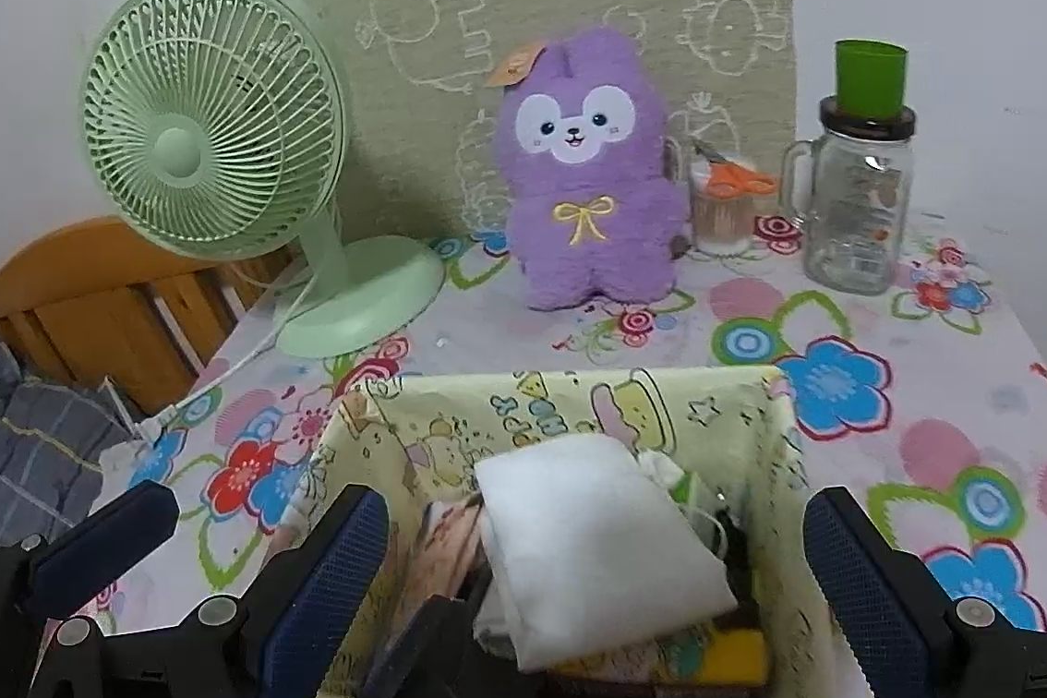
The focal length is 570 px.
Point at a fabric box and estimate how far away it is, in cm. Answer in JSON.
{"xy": [412, 437], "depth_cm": 26.6}
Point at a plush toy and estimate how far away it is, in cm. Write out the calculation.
Location: (596, 215)
Edge pixels: (508, 182), (663, 158)
Size in pixels = sqrt((663 - 508)^2 + (182 - 158)^2) = 157 px
Physical size ≈ 12.0 cm
Distance = focal length * physical size / size in pixels = 570 * 12.0 / 157 = 43.6 cm
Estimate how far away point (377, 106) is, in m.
0.49
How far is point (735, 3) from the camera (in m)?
0.41
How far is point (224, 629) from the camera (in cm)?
6.4
